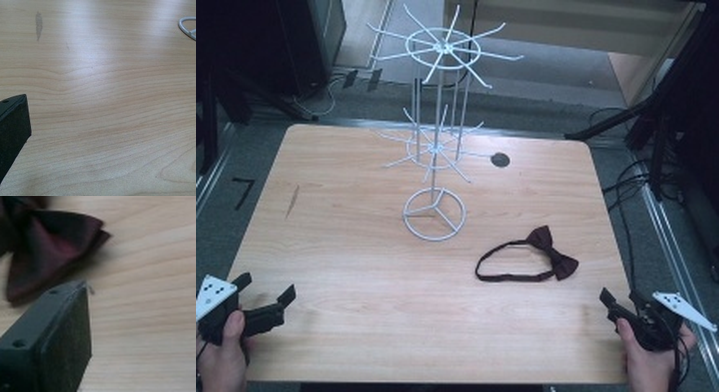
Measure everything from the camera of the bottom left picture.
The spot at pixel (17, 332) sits 0.079 metres from the camera.
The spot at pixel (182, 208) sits 0.187 metres from the camera.
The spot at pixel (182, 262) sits 0.164 metres from the camera.
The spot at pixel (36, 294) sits 0.188 metres from the camera.
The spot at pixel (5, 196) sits 0.216 metres from the camera.
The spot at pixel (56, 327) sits 0.082 metres from the camera.
